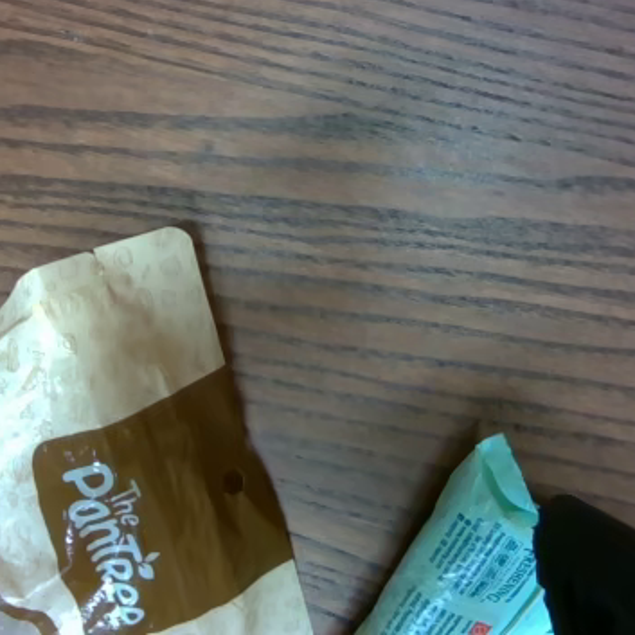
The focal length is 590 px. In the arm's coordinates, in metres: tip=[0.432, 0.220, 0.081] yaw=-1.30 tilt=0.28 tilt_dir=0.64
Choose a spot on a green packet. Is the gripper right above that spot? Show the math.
Green packet: at (465, 589)
Spot straight below the gripper: (288, 376)
Gap right in the image ≈ 0.050 m
Gap up in the image ≈ -0.050 m
Image right, in the arm's axes = (cos(yaw), sin(yaw)) = (cos(-1.30), sin(-1.30)) = (0.267, -0.964)
Image up, in the arm's axes = (-sin(yaw), cos(yaw)) = (0.964, 0.267)
Move = gap right × image right + gap up × image up = 0.050 × (0.267, -0.964) + (-0.050) × (0.964, 0.267) = (-0.035, -0.062) m
New position = tip + move = (0.432, 0.220) + (-0.035, -0.062) = (0.397, 0.158) m
Distance to move = √((-0.035)² + (-0.062)²) = 0.071 m
Lined up (within 0.02 m)? 0.071 ≥ 0.02, so no
